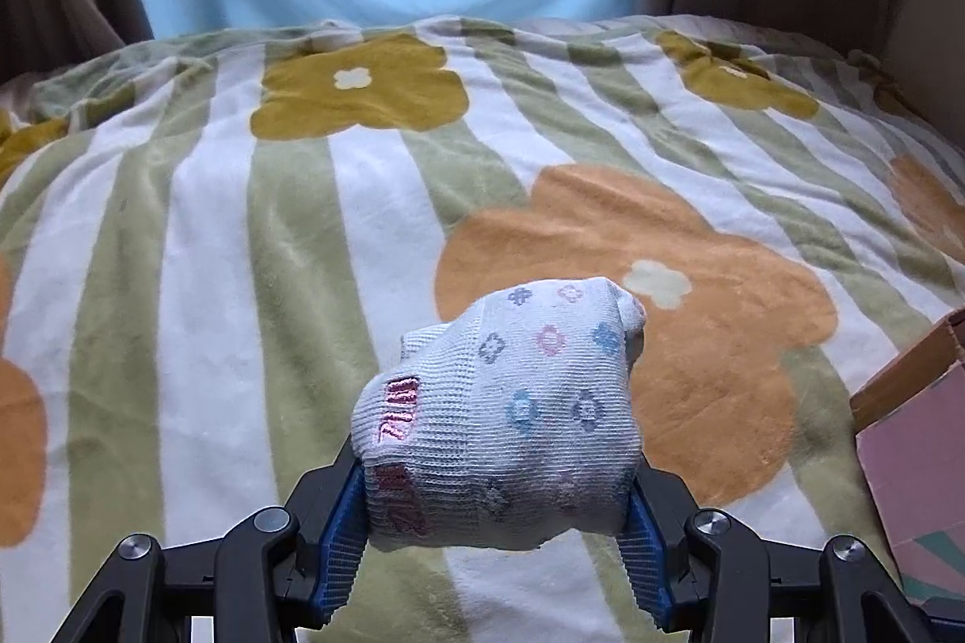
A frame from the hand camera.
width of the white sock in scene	5.8 cm.
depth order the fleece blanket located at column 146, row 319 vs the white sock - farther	The fleece blanket.
